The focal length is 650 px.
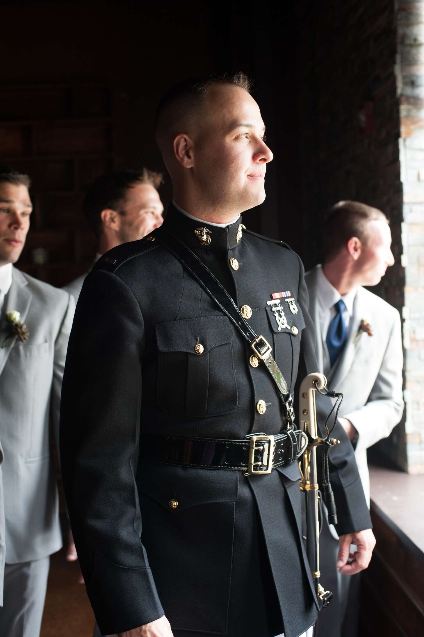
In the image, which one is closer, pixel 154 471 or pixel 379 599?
pixel 154 471

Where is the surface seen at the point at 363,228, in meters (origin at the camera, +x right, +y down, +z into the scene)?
(0.61, -0.36, 2.62)

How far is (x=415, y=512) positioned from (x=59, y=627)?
5.99ft

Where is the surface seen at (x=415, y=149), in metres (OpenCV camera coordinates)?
(0.88, -0.74, 2.81)

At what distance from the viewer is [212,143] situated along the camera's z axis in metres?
1.41

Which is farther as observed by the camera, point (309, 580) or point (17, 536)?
point (17, 536)

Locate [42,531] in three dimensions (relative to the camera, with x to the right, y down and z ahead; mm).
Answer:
(-606, 762, 2318)

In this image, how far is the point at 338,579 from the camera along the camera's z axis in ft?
8.19

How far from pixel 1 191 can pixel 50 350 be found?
65cm

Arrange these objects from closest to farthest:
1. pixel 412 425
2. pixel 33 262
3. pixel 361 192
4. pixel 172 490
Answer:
pixel 172 490
pixel 412 425
pixel 361 192
pixel 33 262

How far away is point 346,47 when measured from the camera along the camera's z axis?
3.56 meters

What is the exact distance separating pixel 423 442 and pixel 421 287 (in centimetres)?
69

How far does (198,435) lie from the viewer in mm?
1326

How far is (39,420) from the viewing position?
7.64ft

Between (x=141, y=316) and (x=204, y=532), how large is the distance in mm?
458

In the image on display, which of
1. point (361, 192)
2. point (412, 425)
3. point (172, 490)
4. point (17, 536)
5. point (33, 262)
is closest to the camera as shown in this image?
point (172, 490)

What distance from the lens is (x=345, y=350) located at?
2516 millimetres

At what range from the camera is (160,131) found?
1543mm

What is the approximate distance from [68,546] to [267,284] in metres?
1.84

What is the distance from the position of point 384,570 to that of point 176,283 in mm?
1771

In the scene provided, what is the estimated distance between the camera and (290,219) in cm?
488

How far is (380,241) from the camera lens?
103 inches

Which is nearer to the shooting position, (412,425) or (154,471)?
(154,471)
